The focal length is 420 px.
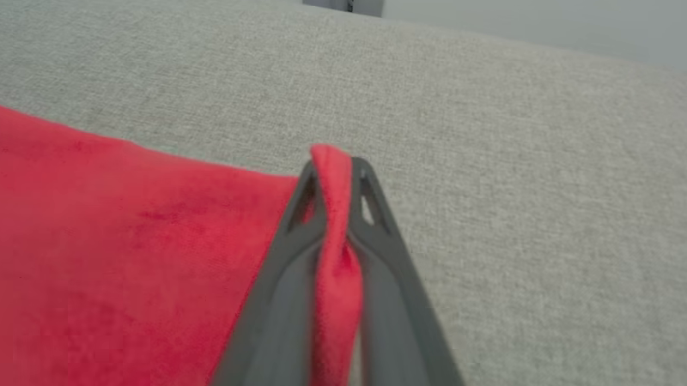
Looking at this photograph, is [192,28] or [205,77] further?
[192,28]

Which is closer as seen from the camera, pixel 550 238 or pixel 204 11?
pixel 550 238

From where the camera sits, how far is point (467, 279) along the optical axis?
0.490 feet

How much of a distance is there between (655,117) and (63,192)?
273 mm

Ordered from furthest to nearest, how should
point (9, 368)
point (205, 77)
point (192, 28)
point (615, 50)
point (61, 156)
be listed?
point (615, 50) > point (192, 28) > point (205, 77) > point (61, 156) > point (9, 368)

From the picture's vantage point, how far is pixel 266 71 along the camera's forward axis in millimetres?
213

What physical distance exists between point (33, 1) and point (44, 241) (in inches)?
7.98

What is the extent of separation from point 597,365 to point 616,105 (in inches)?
5.67

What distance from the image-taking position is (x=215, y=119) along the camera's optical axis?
187 millimetres

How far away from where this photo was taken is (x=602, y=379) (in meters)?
0.135

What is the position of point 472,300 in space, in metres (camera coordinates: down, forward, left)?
(0.035, 0.145, -0.043)

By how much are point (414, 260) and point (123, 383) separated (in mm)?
95

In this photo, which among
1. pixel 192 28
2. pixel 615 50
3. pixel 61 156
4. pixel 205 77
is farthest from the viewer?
pixel 615 50

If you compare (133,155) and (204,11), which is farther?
(204,11)

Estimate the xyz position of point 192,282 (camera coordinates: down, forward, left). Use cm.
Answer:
(2.7, 13.4, 4.7)

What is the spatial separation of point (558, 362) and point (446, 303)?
3.7cm

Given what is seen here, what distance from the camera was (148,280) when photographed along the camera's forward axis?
134 mm

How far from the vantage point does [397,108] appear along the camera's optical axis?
20.1 centimetres

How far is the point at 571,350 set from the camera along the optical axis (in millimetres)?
138

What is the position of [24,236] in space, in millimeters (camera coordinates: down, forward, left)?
(14, 139, 105)

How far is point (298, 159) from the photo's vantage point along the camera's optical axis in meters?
0.176

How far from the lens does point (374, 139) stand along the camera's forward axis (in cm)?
18.6

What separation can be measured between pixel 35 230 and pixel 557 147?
210mm
